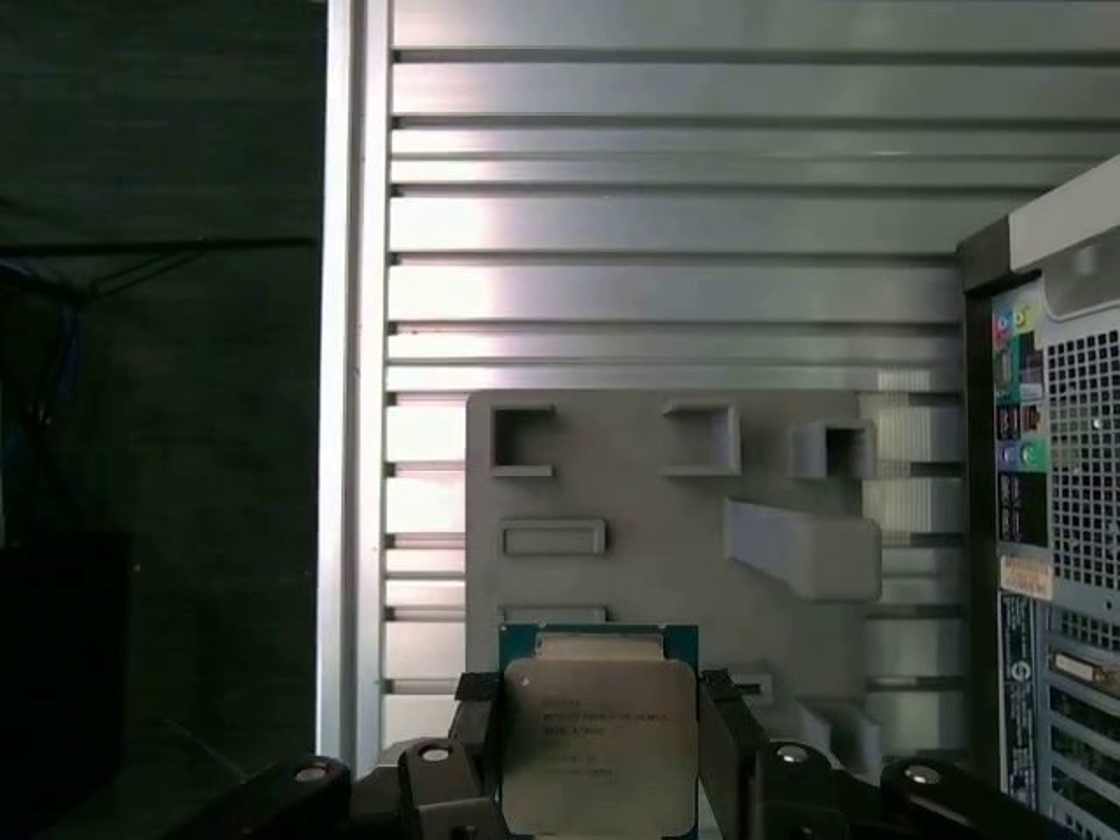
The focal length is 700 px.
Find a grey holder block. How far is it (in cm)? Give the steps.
Location: (826, 559)
Opposite edges: (796, 593), (807, 515)
Apparent span = √((807 − 796)² + (593 − 515)²) = 79 px
Actual span ≈ 2.8 cm
Distance = focal length × actual span ÷ apparent span = 700 × 2.8 ÷ 79 = 24.8 cm
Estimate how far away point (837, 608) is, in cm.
37.9
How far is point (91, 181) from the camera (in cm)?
126.7
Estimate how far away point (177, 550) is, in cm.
122.3
